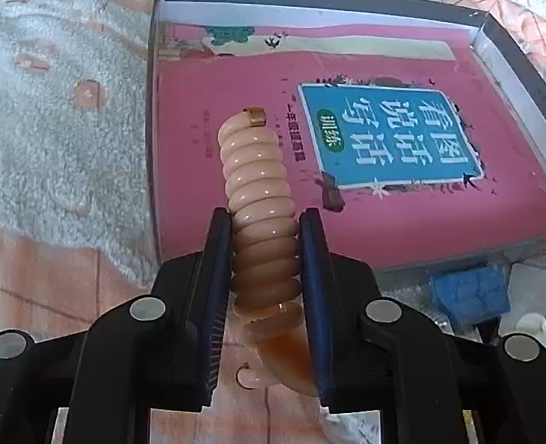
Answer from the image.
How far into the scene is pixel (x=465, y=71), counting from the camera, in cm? 36 cm
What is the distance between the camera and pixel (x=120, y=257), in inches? 9 in
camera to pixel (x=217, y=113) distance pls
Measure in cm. 28 cm
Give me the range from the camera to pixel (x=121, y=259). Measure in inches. 9 in
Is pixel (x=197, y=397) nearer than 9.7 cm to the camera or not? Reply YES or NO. YES
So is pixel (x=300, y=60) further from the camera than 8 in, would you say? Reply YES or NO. YES
